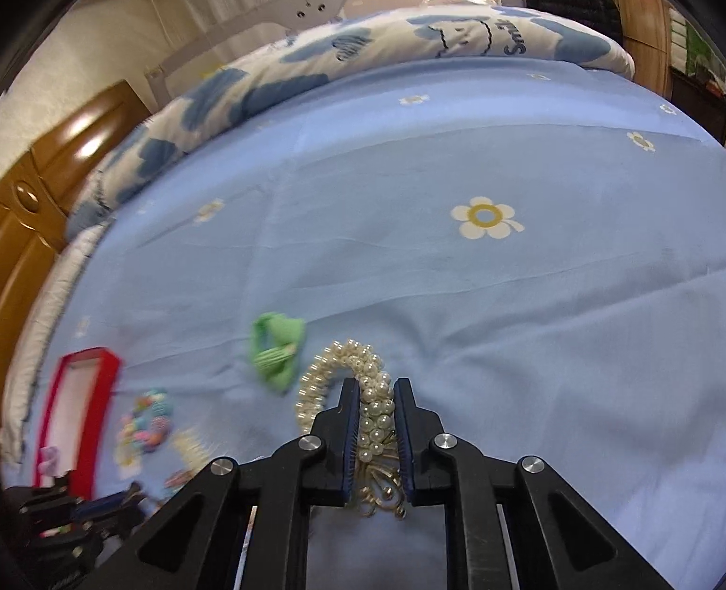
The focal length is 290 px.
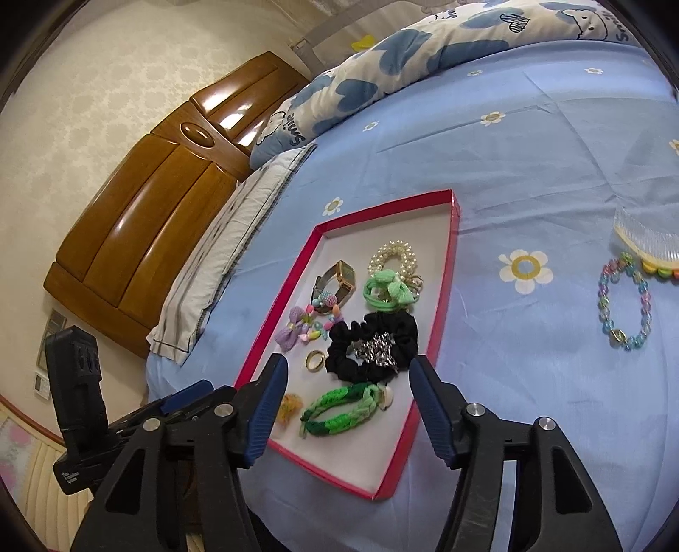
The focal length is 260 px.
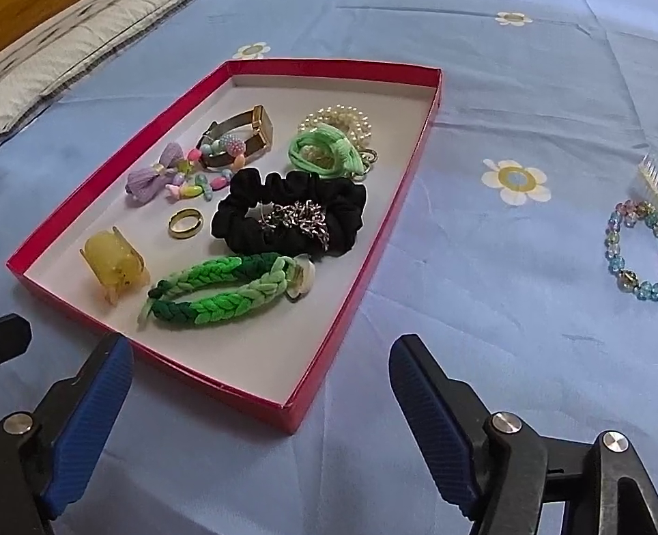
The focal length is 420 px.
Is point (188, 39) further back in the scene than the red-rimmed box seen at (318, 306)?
Yes.
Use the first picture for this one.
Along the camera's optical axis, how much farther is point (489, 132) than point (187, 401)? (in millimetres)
95 mm.
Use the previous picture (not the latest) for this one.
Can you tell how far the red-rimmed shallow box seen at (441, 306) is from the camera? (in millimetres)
188 mm.
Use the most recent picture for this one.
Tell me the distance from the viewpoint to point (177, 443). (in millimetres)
164 mm.
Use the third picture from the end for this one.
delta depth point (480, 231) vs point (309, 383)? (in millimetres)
45 mm.
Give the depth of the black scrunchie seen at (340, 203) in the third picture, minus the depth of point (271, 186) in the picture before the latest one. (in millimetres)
-457 mm.
